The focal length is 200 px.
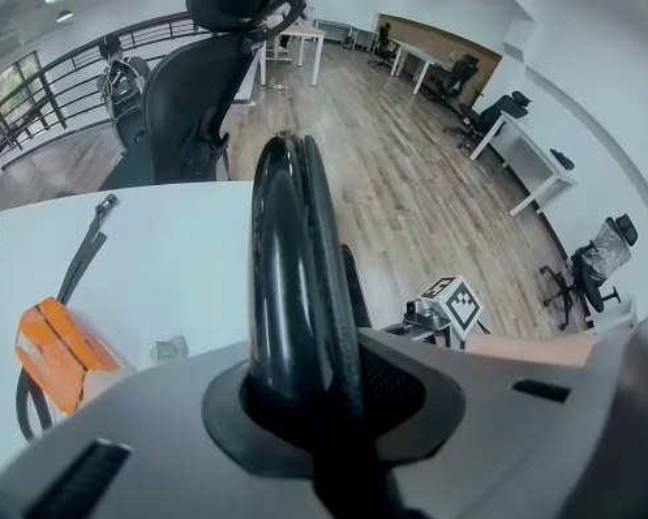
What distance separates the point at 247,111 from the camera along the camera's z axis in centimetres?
158.8

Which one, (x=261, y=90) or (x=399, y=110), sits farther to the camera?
(x=399, y=110)

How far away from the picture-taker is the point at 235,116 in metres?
1.520

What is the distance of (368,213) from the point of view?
130.7cm

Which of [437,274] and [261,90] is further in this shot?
[261,90]

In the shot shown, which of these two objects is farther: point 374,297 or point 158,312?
point 374,297

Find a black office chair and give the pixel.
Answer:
[191,88]

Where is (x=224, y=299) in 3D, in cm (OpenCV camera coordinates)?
(-12.1, 5.1, 22.7)

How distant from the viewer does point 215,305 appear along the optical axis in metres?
0.222

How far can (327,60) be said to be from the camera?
2872 mm

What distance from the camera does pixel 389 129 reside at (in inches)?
74.02

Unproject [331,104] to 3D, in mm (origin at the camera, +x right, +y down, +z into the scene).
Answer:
(87, -1824, 1904)

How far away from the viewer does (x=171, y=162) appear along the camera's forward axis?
36.0 centimetres

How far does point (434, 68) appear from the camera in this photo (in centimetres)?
247.5

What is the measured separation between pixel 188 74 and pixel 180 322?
0.383 metres

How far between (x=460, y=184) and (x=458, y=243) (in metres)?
0.837

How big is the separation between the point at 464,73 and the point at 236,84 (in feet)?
13.137

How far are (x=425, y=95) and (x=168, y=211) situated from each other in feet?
15.612
